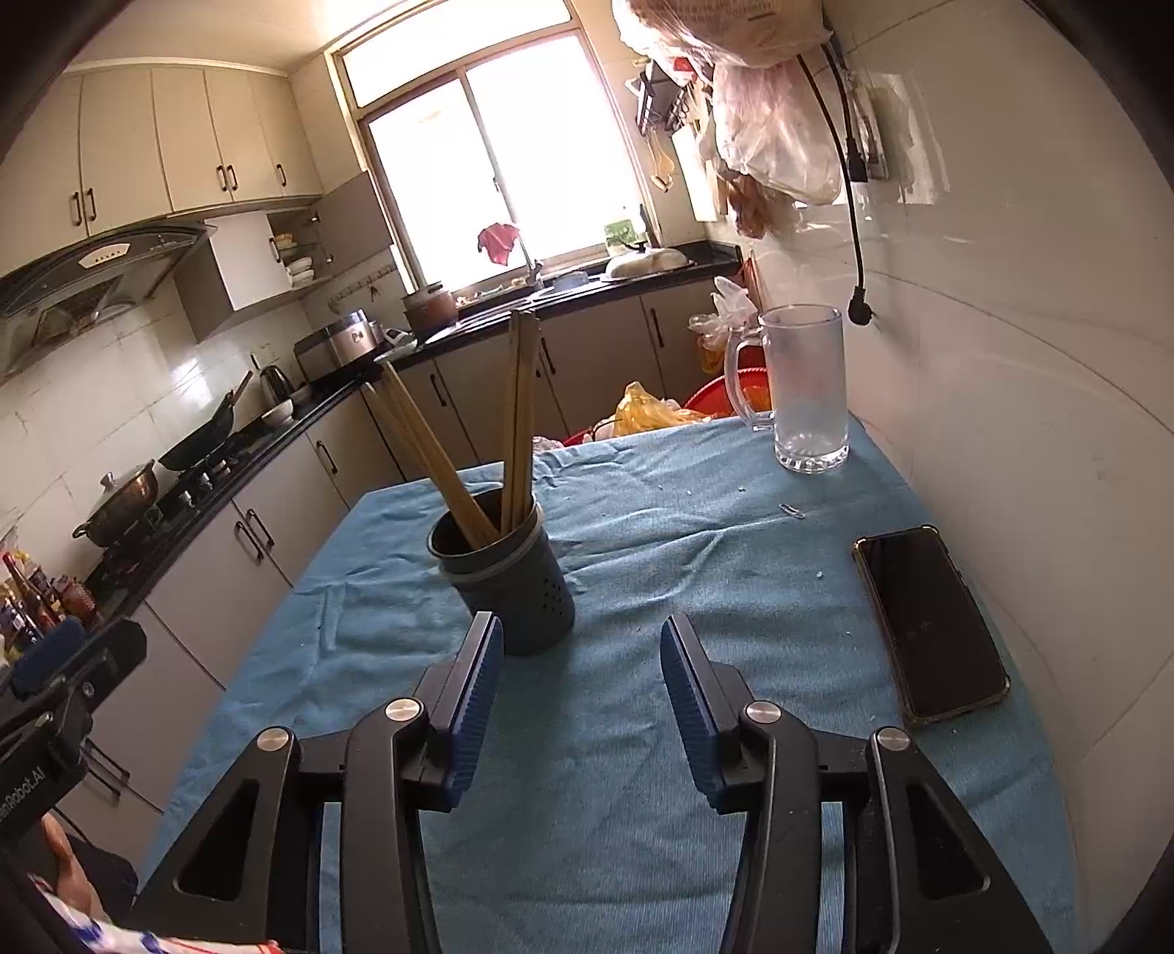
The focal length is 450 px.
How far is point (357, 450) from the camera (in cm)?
152.7
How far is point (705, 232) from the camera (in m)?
1.53
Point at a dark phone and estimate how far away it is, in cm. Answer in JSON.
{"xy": [947, 667], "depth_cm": 19.4}
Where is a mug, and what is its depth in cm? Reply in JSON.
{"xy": [800, 339], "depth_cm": 34.2}
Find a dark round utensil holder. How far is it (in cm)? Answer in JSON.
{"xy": [511, 577], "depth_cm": 28.9}
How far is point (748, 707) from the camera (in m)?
0.08
